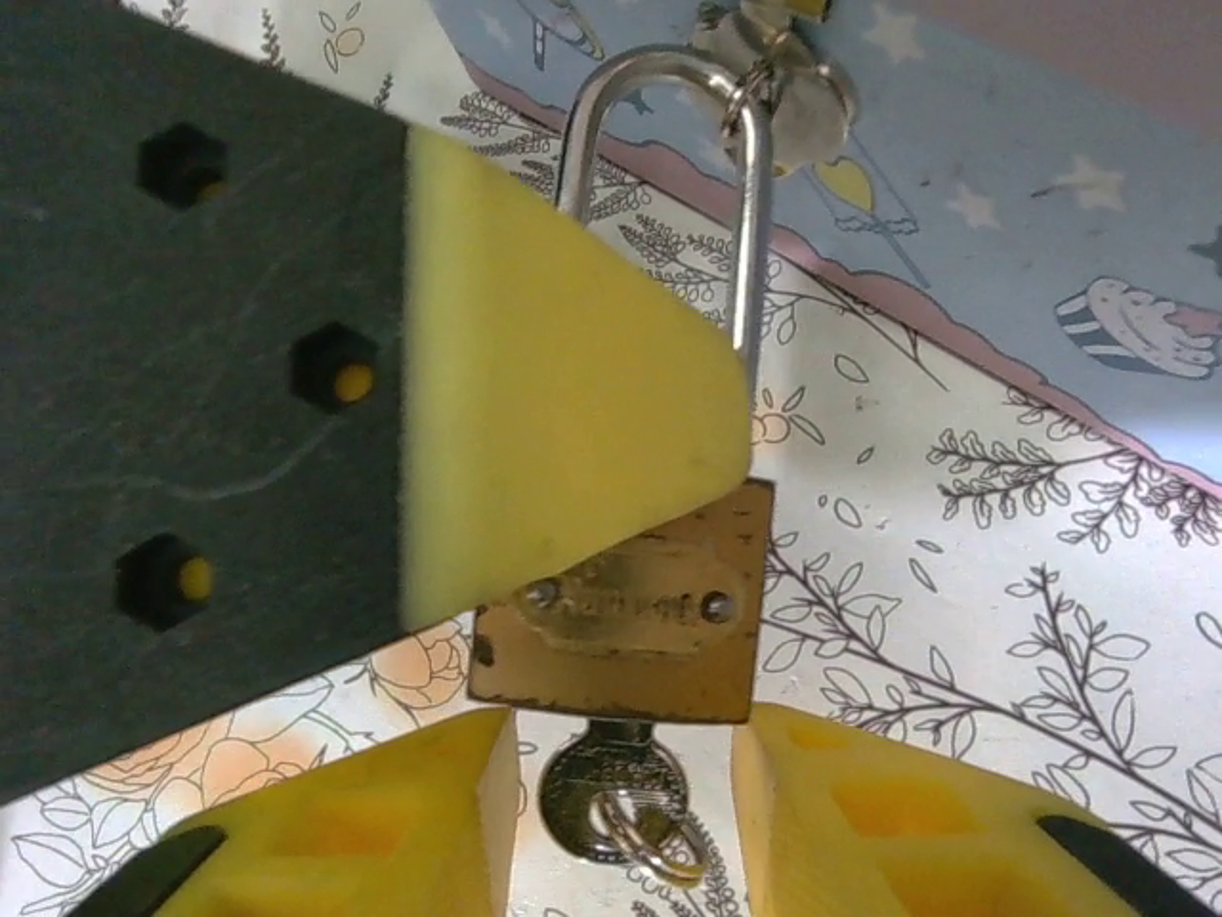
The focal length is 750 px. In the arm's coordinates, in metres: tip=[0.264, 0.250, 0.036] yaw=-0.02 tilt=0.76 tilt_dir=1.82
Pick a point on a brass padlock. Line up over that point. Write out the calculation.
Brass padlock: pixel (632, 612)
Spot straight below the gripper: (626, 742)
Error right in the picture ≈ 0.007 m
Error up in the picture ≈ 0.014 m
Picture right, in the arm's axes = (cos(yaw), sin(yaw)) = (cos(-0.02), sin(-0.02)) = (1.000, -0.020)
Picture up, in the arm's axes = (-sin(yaw), cos(yaw)) = (0.020, 1.000)
Move = error right · picture right + error up · picture up = 0.007 · (1.000, -0.020) + 0.014 · (0.020, 1.000) = (0.007, 0.014) m
New position = tip + move = (0.264, 0.250) + (0.007, 0.014) = (0.271, 0.264) m
Distance to move = √(0.007² + 0.014²) = 0.016 m
Lined up to begin with (within 0.02 m)? 0.016 < 0.02, so yes
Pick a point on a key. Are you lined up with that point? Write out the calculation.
Key: pixel (608, 782)
Spot straight below the gripper: (626, 742)
Error right in the picture ≈ 0.002 m
Error up in the picture ≈ -0.003 m
Picture right, in the arm's axes = (cos(yaw), sin(yaw)) = (cos(-0.02), sin(-0.02)) = (1.000, -0.020)
Picture up, in the arm's axes = (-sin(yaw), cos(yaw)) = (0.020, 1.000)
Move = error right · picture right + error up · picture up = 0.002 · (1.000, -0.020) + (-0.003) · (0.020, 1.000) = (0.002, -0.003) m
New position = tip + move = (0.264, 0.250) + (0.002, -0.003) = (0.266, 0.247) m
Distance to move = √(0.002² + (-0.003)²) = 0.004 m
Lined up (within 0.02 m)? 0.004 < 0.02, so yes
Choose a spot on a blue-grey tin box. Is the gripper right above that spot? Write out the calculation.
Blue-grey tin box: pixel (1032, 230)
Spot straight below the gripper: (626, 742)
Error right in the picture ≈ 0.052 m
Error up in the picture ≈ 0.055 m
Picture right, in the arm's axes = (cos(yaw), sin(yaw)) = (cos(-0.02), sin(-0.02)) = (1.000, -0.020)
Picture up, in the arm's axes = (-sin(yaw), cos(yaw)) = (0.020, 1.000)
Move = error right · picture right + error up · picture up = 0.052 · (1.000, -0.020) + 0.055 · (0.020, 1.000) = (0.053, 0.054) m
New position = tip + move = (0.264, 0.250) + (0.053, 0.054) = (0.317, 0.304) m
Distance to move = √(0.053² + 0.054²) = 0.076 m
Lined up (within 0.02 m)? 0.076 ≥ 0.02, so no
